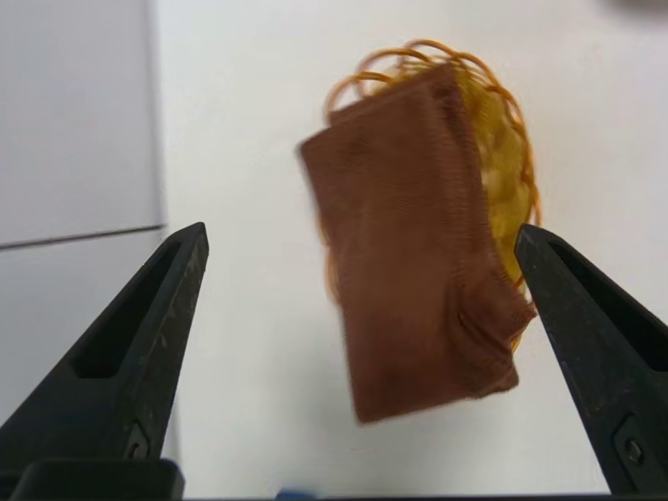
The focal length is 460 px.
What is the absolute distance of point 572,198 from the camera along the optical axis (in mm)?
267

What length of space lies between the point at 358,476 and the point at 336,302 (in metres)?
0.142

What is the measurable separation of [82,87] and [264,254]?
0.181 metres

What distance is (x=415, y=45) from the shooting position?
29.8cm

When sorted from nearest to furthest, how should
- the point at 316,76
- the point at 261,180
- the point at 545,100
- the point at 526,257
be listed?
the point at 526,257
the point at 545,100
the point at 316,76
the point at 261,180

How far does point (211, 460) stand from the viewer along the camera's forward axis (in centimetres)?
44.2

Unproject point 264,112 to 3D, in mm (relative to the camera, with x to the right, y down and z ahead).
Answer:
(-55, -108, 360)

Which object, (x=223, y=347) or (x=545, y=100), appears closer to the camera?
(x=545, y=100)

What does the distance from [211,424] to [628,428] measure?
413 millimetres

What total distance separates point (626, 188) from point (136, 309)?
26.2cm

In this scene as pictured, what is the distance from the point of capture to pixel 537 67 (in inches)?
10.50

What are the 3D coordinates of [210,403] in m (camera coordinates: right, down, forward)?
(-0.116, 0.144, 0.431)

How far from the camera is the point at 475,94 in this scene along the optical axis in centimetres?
22.9

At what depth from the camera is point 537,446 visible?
295 millimetres

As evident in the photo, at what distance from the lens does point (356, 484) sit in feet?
1.198

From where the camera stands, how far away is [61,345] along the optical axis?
0.334 m

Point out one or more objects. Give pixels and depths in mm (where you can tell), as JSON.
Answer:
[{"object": "basket", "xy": [503, 155], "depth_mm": 232}, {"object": "cloth", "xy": [413, 262]}]

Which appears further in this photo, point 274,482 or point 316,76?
point 274,482
